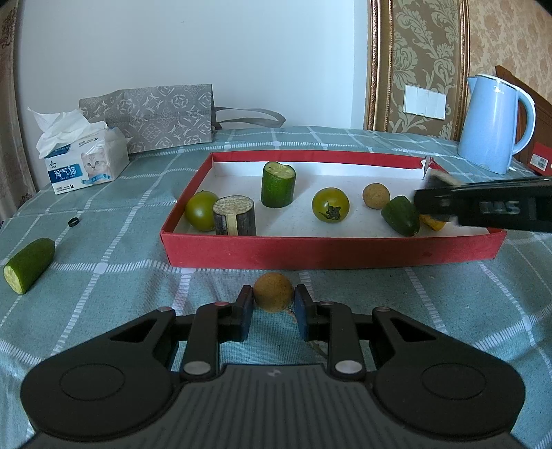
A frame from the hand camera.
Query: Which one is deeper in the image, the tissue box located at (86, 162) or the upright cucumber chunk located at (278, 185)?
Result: tissue box
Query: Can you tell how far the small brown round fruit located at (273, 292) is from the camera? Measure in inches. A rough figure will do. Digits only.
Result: 6
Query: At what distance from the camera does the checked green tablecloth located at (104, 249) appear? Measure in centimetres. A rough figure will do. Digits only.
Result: 21
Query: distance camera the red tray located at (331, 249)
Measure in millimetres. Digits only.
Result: 179
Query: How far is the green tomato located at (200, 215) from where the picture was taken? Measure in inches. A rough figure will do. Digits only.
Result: 9
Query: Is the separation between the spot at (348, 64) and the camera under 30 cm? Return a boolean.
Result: false
